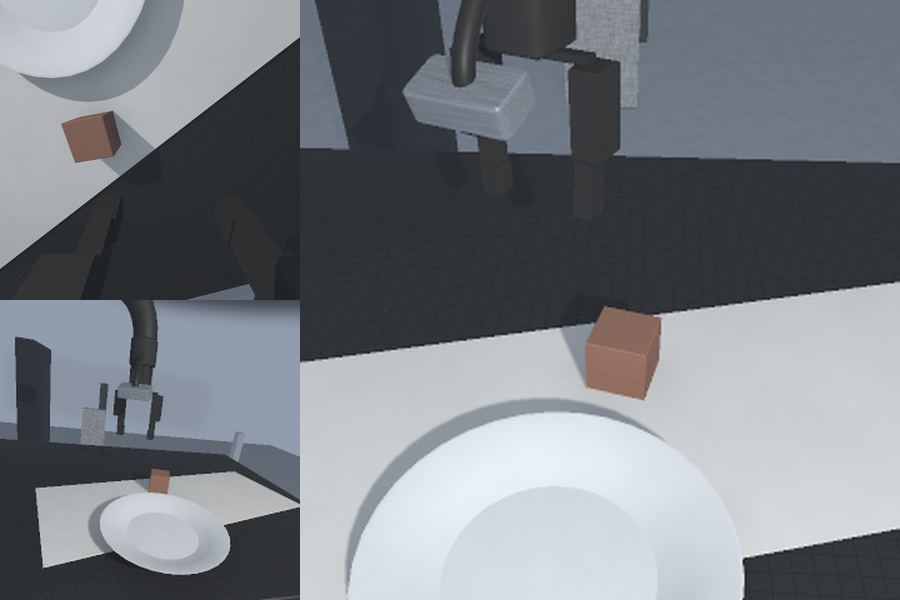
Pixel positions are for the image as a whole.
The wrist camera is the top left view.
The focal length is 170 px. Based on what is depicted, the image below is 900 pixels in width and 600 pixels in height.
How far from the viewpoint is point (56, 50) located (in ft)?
0.62

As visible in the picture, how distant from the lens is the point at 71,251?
1.021 feet

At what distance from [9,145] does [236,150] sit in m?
0.32

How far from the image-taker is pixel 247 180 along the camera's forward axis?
9.92 inches

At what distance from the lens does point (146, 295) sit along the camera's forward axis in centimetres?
34.5

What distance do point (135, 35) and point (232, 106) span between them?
14.3 cm

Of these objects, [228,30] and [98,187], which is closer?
[228,30]

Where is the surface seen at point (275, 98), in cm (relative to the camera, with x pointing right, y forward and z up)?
(15.6, 21.3, 6.4)

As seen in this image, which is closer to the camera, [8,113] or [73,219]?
[8,113]

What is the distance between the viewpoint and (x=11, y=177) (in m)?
0.26

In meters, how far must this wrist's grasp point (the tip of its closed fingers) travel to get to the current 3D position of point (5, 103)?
0.25

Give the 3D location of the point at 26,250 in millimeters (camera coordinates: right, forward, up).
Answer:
(-226, 314, -184)

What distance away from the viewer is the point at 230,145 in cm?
23.5

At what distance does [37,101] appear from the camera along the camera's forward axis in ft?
0.72

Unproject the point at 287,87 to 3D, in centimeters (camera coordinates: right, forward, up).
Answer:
(16.7, 20.8, 7.6)

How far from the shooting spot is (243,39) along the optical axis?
0.19m

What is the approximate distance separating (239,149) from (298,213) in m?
0.15

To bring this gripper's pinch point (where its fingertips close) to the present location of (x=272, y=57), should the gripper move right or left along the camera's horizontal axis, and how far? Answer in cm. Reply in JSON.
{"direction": "right", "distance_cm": 12.7}

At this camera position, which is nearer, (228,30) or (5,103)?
(228,30)

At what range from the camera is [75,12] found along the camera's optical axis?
184 mm

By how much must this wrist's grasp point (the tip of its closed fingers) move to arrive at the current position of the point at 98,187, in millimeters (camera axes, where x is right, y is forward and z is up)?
(-92, 137, -17)

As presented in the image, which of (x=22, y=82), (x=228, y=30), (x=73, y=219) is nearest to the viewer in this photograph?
(x=228, y=30)

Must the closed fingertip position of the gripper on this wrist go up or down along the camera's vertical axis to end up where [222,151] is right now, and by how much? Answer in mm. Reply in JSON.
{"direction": "up", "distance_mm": 38}

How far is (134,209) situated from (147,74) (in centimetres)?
20.1

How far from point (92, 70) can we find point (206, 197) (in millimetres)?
237

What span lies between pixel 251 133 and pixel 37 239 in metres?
0.39

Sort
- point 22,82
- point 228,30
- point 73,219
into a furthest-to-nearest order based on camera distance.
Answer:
point 73,219 > point 22,82 > point 228,30
